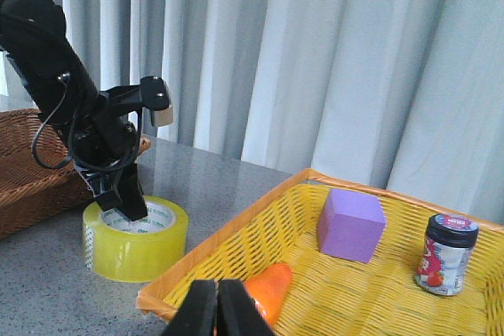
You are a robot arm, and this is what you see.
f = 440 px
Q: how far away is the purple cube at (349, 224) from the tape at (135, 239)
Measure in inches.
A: They're about 9.4 inches apart.
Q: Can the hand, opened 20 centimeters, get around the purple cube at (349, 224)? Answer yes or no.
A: Yes.
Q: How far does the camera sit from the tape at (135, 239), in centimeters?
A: Roughly 43.0 centimeters from the viewpoint.
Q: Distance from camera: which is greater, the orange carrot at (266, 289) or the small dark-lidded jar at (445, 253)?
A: It's the small dark-lidded jar.
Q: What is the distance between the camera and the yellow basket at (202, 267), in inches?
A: Maybe 14.2 inches.
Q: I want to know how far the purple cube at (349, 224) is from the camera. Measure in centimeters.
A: The camera is 49.3 centimeters from the purple cube at (349, 224).
